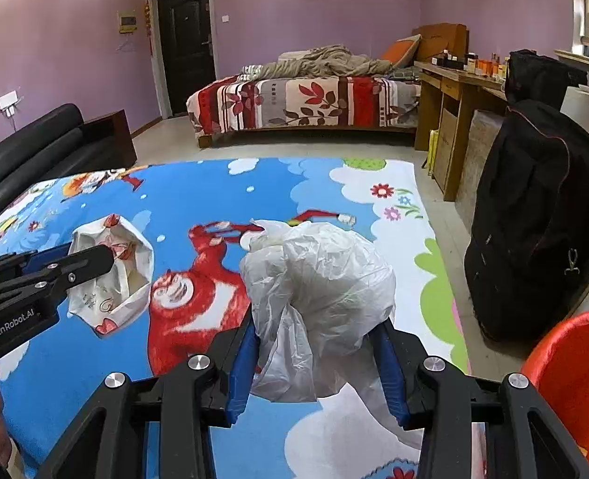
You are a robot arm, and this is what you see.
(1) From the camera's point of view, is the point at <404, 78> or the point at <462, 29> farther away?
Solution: The point at <404, 78> is the more distant one.
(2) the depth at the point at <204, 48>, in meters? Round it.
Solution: Estimated at 3.2 metres.
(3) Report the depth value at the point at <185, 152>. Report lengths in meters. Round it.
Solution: The point at <185, 152> sits about 2.4 metres away.
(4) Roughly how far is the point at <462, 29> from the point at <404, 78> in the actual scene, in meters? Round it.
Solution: Roughly 0.7 metres in a straight line.
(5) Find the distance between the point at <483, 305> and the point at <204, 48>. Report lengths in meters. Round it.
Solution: About 4.2 metres, straight-line.
